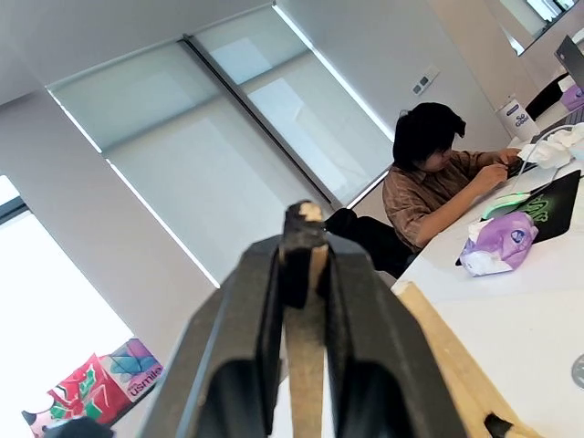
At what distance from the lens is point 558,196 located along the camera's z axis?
609 mm

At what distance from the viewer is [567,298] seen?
1.250 feet

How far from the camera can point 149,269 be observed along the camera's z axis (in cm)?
158.3

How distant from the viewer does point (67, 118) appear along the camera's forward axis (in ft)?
5.420

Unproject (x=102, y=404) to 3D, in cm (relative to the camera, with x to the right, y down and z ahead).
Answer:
(-95.9, 85.6, 137.2)

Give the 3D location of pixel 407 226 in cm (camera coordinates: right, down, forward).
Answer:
(42.4, -2.3, 104.6)

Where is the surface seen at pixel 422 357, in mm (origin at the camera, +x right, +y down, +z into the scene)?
(26, 25, 56)

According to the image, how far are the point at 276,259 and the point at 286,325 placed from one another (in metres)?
0.020

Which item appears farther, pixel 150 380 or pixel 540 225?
pixel 150 380

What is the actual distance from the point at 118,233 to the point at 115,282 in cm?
27.8

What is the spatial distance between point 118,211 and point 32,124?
0.694 meters

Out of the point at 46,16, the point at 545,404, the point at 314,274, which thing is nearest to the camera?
the point at 314,274

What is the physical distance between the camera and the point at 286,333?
84 mm

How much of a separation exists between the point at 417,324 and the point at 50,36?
2.213m

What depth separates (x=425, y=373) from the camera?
0.053m

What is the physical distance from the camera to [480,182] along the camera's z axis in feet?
3.055

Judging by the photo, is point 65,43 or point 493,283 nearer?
point 493,283

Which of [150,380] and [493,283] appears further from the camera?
[150,380]

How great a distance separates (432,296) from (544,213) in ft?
0.970

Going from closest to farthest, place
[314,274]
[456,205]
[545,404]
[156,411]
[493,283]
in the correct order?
1. [156,411]
2. [314,274]
3. [545,404]
4. [493,283]
5. [456,205]

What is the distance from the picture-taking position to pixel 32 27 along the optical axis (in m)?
1.354

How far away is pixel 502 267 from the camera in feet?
1.745

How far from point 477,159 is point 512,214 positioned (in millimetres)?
745
